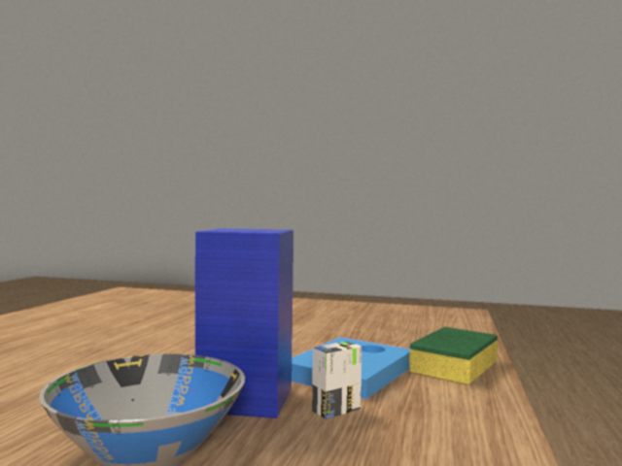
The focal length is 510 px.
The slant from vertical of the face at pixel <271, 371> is 0 deg.
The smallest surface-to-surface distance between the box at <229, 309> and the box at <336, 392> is 2.5 centimeters.
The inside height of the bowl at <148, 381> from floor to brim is 4.7 centimeters.
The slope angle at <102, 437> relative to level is 58 deg.
